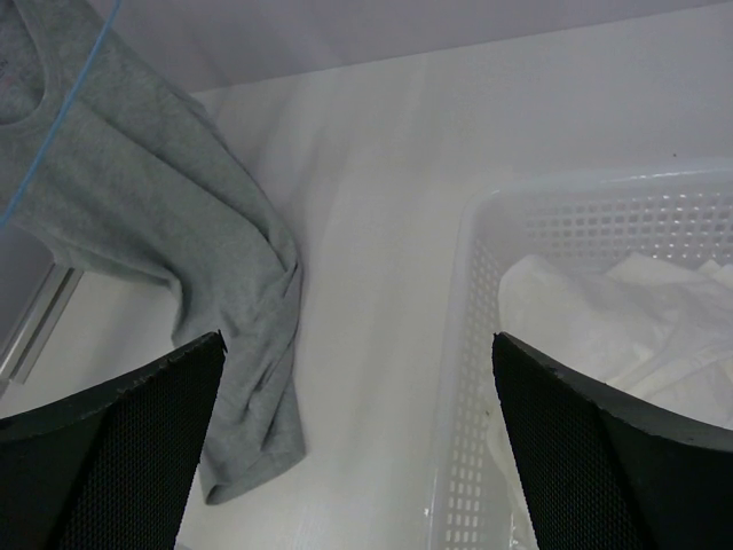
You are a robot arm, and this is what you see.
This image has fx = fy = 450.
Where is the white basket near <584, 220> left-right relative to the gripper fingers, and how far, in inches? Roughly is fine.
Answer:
Right by 8 in
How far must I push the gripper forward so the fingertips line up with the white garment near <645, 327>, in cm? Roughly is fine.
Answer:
Around 8 cm
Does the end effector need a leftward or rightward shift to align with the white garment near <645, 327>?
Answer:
Right
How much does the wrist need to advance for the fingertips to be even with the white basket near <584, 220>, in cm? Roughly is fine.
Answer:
Around 21 cm
